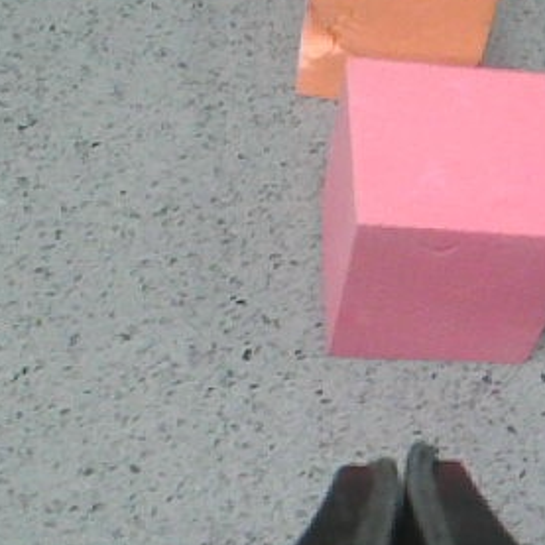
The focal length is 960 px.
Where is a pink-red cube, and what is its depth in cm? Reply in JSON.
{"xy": [457, 229], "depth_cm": 22.9}
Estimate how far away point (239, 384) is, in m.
0.263
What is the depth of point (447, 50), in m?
0.308
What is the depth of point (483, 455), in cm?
26.4
